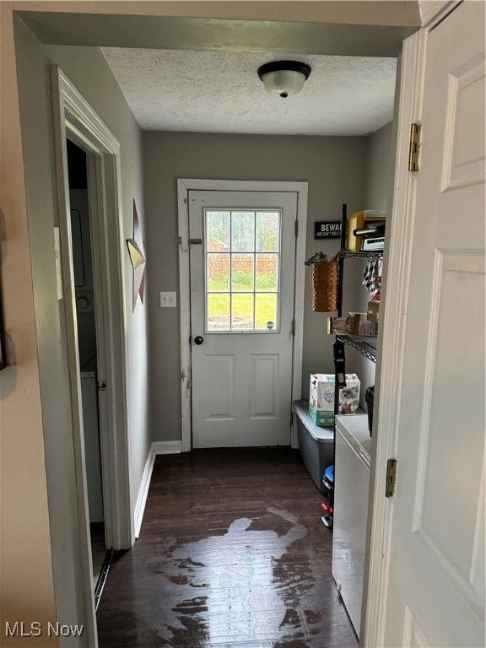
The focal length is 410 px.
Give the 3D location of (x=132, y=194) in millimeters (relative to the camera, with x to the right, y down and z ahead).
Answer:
(-631, -736, 2320)

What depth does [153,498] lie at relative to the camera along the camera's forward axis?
8.66 ft

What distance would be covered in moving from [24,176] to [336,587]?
6.89 ft

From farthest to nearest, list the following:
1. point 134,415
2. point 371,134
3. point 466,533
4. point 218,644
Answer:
point 371,134, point 134,415, point 218,644, point 466,533

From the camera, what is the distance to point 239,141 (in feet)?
9.52

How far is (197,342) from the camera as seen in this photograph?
310 centimetres

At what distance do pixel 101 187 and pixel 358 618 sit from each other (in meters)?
2.14

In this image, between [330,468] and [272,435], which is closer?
[330,468]

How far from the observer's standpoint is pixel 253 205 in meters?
2.96

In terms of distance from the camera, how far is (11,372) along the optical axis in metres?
0.95

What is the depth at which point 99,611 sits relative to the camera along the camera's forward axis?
5.91ft

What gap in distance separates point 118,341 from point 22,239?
3.66 ft

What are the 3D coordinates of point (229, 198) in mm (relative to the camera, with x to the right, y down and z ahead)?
(-94, -904, 2947)

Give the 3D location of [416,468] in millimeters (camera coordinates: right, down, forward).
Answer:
(376, 313, 884)

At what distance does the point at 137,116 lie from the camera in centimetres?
249

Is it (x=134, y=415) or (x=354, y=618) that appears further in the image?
(x=134, y=415)

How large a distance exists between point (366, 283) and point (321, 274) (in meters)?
0.61

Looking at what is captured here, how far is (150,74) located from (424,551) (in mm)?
2080

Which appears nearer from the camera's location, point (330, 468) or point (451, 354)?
point (451, 354)

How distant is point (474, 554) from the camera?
695mm

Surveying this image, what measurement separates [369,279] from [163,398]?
175 centimetres

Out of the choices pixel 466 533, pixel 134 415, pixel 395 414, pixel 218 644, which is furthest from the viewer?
pixel 134 415

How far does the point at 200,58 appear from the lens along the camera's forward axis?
1.70 meters
